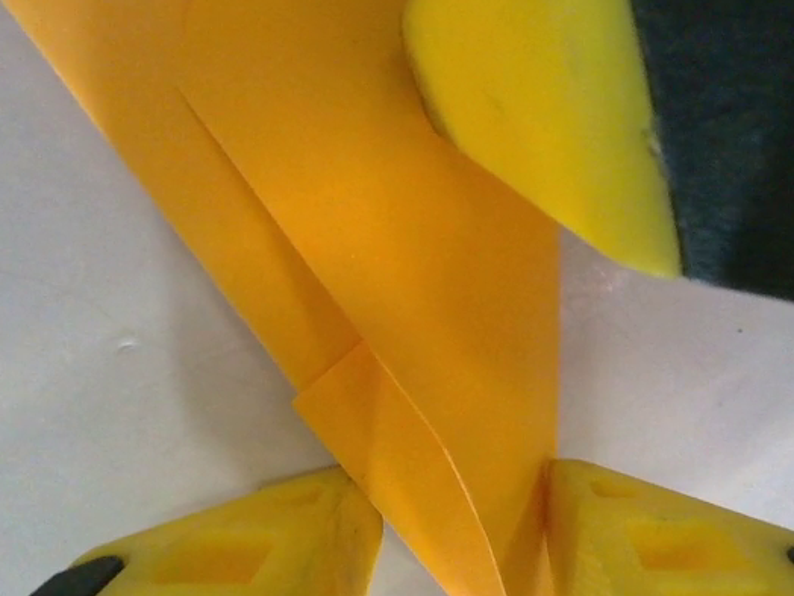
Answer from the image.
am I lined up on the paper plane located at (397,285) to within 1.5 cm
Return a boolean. false
